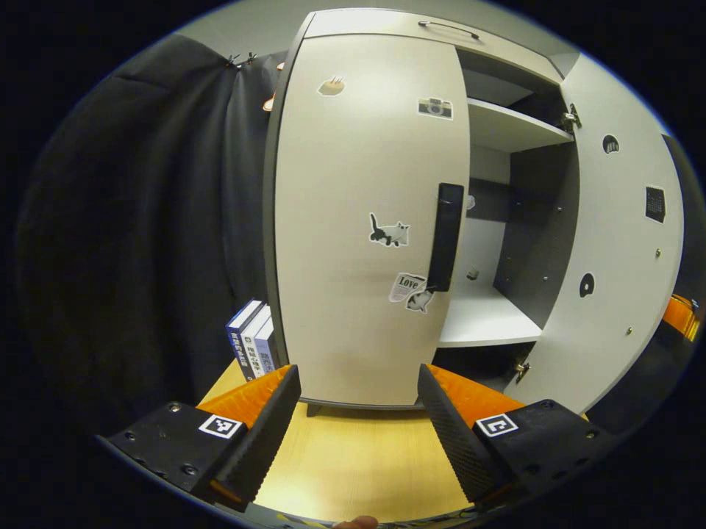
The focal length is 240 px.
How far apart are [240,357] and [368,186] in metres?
0.55

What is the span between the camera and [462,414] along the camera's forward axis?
0.248 ft

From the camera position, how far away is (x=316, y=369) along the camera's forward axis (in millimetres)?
398

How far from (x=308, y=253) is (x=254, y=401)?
0.798 feet

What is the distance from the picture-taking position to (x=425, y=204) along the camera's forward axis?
0.906ft

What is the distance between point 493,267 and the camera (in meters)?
0.56

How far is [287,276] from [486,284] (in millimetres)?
529

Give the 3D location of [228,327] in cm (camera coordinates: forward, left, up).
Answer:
(48.6, 29.8, -16.9)

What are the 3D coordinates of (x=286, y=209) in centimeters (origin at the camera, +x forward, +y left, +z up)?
(29.6, 8.9, 8.2)

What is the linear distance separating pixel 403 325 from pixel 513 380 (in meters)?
0.36

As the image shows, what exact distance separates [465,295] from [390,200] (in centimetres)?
37.6

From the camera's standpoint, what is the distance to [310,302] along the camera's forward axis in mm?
341

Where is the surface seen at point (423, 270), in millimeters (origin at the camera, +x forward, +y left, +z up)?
(304, -95, -9)

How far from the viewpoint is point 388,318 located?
1.104ft

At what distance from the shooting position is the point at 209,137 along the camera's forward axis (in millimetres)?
599

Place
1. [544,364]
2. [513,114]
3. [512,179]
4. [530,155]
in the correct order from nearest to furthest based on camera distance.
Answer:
[513,114] → [544,364] → [530,155] → [512,179]

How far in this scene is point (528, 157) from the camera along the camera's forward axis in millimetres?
388

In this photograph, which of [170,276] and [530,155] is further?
[170,276]

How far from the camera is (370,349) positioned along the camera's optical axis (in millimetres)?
364

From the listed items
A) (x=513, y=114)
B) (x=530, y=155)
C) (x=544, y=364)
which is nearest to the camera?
(x=513, y=114)

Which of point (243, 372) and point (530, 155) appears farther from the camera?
point (243, 372)

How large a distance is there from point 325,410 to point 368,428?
136mm

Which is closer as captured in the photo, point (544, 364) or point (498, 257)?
point (544, 364)
